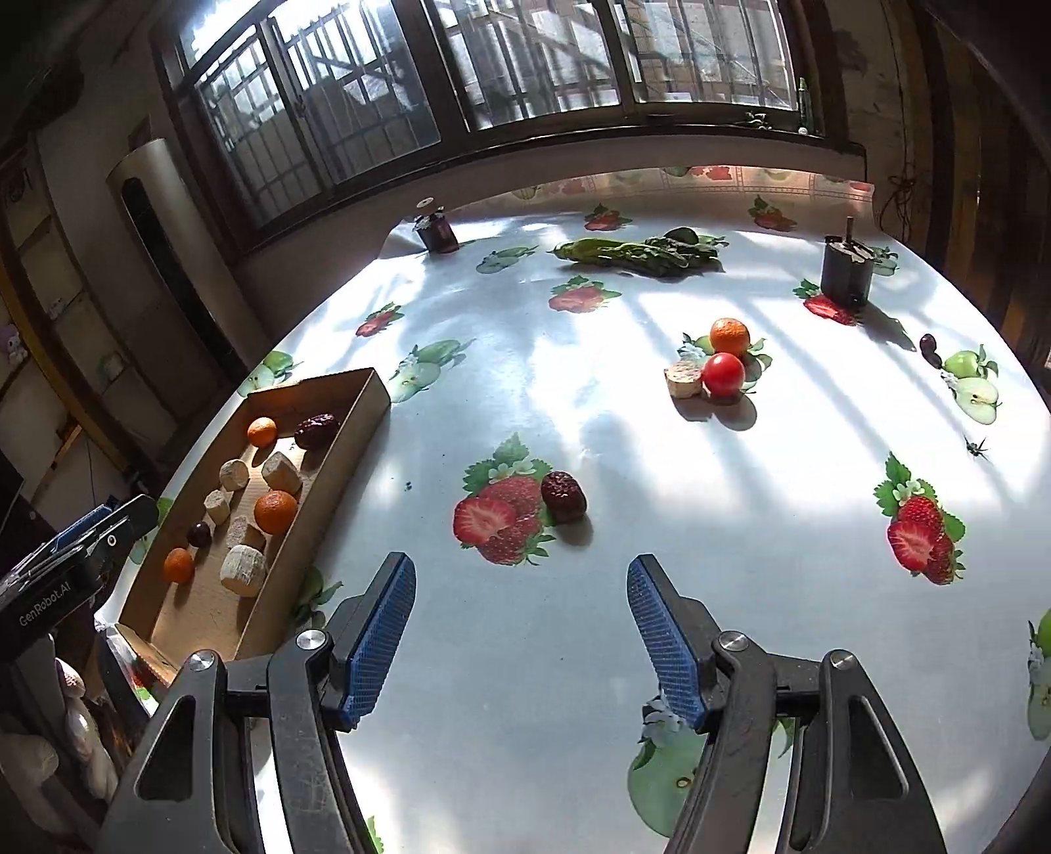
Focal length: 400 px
**The arm nudges the loose red date directly toward the red tomato at (722, 374). In which image direction does the loose red date move, right or left?**
right

**If the red tomato at (722, 374) were nudged slightly to the left from the camera's view, would the red tomato at (722, 374) and the loose red date end up closer together or further apart?**
closer together

**Is the pixel column number of the shallow cardboard tray at (341, 447) lower than that of the image's centre column?**
yes

